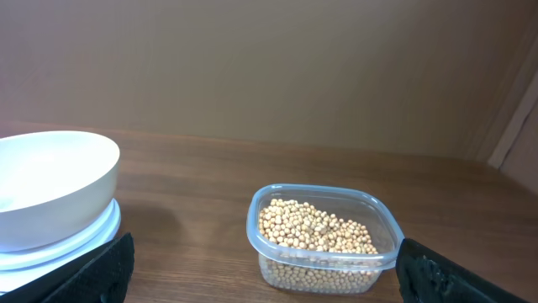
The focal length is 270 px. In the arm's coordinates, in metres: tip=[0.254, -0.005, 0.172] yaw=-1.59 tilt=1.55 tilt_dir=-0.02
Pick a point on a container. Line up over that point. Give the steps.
Container: at (342, 273)
Spot straight below the gripper: below the image
Error right in the image: about 0.084 m
Error up in the image: about 0.114 m
Image right, in the arm's axes = (cos(yaw), sin(yaw)) = (cos(-1.59), sin(-1.59)) = (-0.019, -1.000)
Image up, in the arm's axes = (-sin(yaw), cos(yaw)) = (1.000, -0.019)
Move = error right * image right + error up * image up = 0.084 * (-0.019, -1.000) + 0.114 * (1.000, -0.019) = (0.112, -0.086) m
Goal = tip + move = (0.254, -0.005) + (0.112, -0.086) = (0.366, -0.091) m
Length of the move = sqrt(0.112^2 + (-0.086)^2) = 0.141 m
Lined up to begin with (within 0.02 m)? 0.141 >= 0.02, so no
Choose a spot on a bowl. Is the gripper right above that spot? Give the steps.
Bowl: at (59, 164)
Spot straight below the gripper: below the image
Error right in the image: about -0.265 m
Error up in the image: about 0.237 m
Image right, in the arm's axes = (cos(yaw), sin(yaw)) = (cos(-1.59), sin(-1.59)) = (-0.019, -1.000)
Image up, in the arm's axes = (-sin(yaw), cos(yaw)) = (1.000, -0.019)
Move = error right * image right + error up * image up = -0.265 * (-0.019, -1.000) + 0.237 * (1.000, -0.019) = (0.242, 0.260) m
Goal = tip + move = (0.254, -0.005) + (0.242, 0.260) = (0.496, 0.255) m
Length of the move = sqrt(0.242^2 + 0.260^2) = 0.355 m
Lined up (within 0.02 m)? 0.355 >= 0.02, so no
